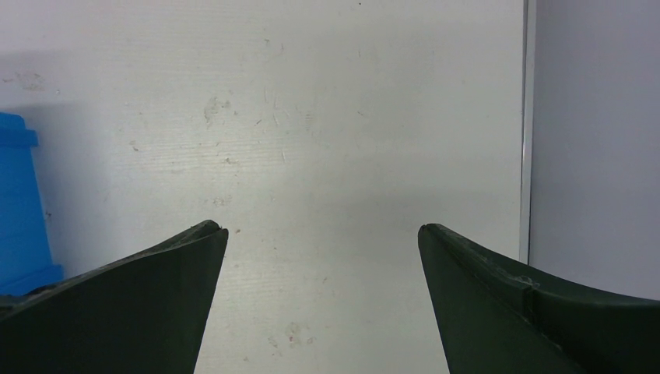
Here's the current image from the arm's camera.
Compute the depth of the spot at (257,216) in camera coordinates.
Roughly 35.6 centimetres from the viewpoint.

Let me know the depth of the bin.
It's roughly 30.7 centimetres from the lens.

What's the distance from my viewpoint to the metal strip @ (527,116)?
Roughly 37.3 centimetres.

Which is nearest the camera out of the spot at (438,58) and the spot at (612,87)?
That's the spot at (612,87).

